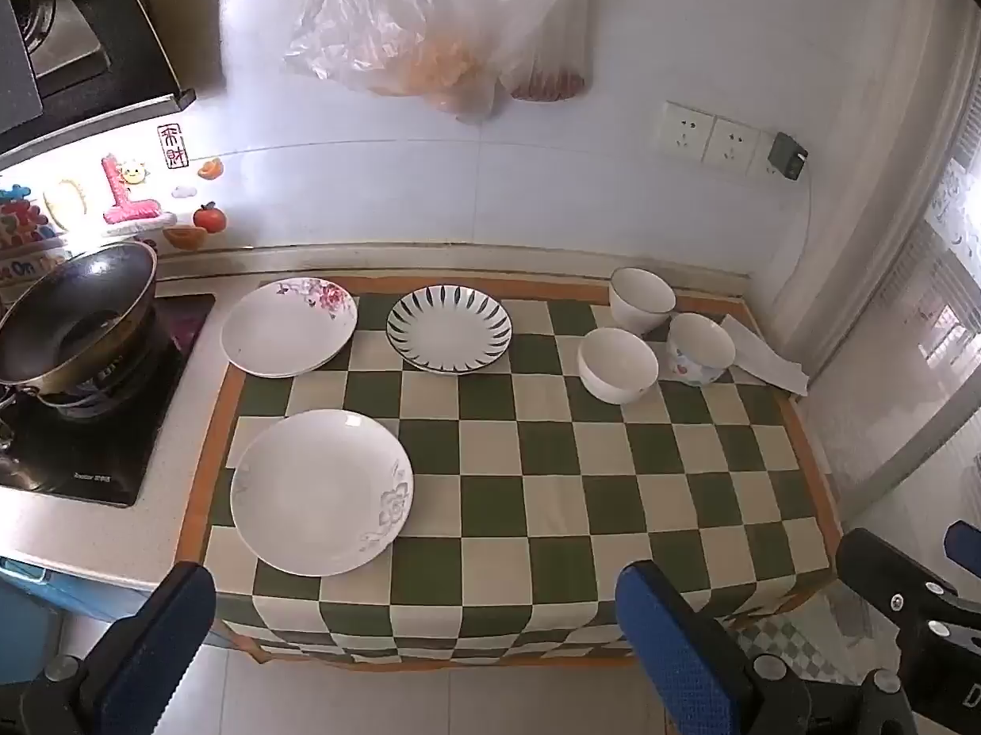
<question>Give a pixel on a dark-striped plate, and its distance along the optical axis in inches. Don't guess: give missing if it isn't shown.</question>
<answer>(449, 329), 27.3 inches</answer>
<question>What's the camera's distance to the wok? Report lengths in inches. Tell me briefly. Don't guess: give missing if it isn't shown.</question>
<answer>I'd estimate 24.8 inches.</answer>
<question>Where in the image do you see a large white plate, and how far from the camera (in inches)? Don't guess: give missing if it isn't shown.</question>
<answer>(322, 491), 21.4 inches</answer>
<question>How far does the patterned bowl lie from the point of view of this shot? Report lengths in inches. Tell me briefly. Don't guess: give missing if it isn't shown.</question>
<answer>Roughly 25.3 inches.</answer>
